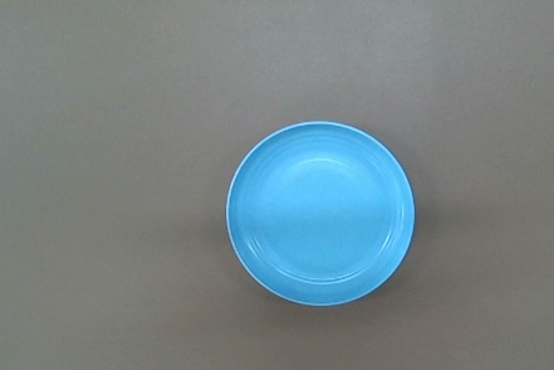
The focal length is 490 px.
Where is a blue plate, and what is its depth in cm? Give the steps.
Location: (320, 203)
Edge pixels: (254, 147), (386, 279)
Size in pixels = sqrt((386 - 254)^2 + (279 - 147)^2) = 187 px
Physical size: about 19.5 cm
Distance from the camera = focal length * physical size / size in pixels = 490 * 19.5 / 187 = 51.1 cm
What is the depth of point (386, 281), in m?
0.55
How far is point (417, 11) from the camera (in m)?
0.48
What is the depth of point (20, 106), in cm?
51.3
